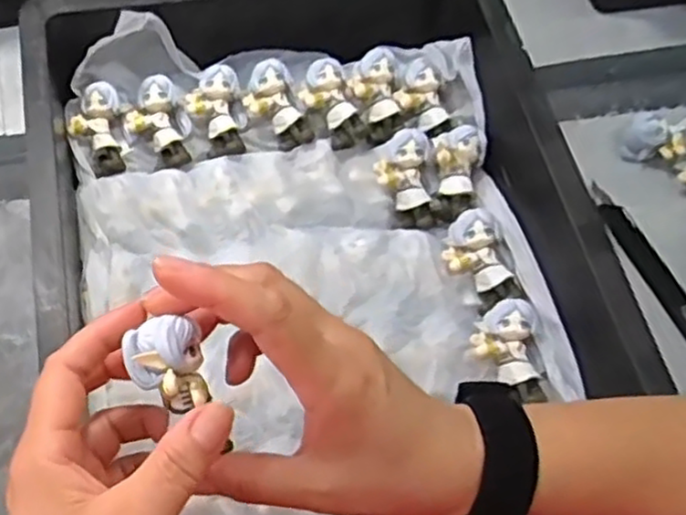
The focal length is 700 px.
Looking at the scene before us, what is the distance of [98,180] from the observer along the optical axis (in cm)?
44.9

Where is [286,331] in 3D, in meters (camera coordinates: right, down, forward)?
(-0.021, 0.027, 0.248)

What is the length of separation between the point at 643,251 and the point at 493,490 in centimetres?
28.2

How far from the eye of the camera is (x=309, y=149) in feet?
1.66

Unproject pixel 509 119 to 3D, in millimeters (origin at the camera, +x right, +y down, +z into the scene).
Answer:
(96, -82, 486)

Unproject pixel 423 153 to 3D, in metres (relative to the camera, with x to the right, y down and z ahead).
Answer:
(0.046, -0.064, 0.490)

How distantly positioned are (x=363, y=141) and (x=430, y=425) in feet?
0.89

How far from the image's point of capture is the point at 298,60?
20.93 inches

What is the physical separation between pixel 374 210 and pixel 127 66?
7.78 inches

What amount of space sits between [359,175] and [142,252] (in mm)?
161

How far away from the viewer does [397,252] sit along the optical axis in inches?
18.62

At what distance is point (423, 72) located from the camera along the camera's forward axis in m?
0.52

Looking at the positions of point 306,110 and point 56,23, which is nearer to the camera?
point 56,23

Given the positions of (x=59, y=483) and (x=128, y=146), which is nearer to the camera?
(x=59, y=483)

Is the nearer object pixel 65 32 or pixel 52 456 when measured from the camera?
pixel 52 456

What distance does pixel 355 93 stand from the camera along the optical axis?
50.9cm

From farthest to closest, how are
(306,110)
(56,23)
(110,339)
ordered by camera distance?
(306,110), (56,23), (110,339)

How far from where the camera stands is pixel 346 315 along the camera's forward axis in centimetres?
43.7

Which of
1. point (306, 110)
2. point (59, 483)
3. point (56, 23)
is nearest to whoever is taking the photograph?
point (59, 483)

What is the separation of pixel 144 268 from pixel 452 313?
0.637 ft

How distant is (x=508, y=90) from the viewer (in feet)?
1.60

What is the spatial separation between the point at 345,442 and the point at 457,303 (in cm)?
21.9

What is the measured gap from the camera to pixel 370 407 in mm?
264
